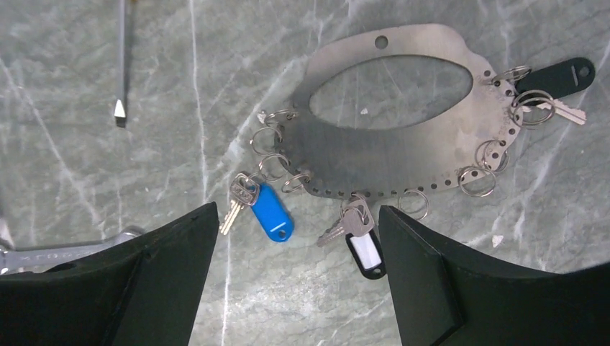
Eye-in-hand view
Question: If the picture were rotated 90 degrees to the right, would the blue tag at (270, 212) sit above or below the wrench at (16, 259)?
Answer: Below.

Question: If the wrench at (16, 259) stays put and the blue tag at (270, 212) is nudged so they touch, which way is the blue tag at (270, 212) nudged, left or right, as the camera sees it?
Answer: Left.

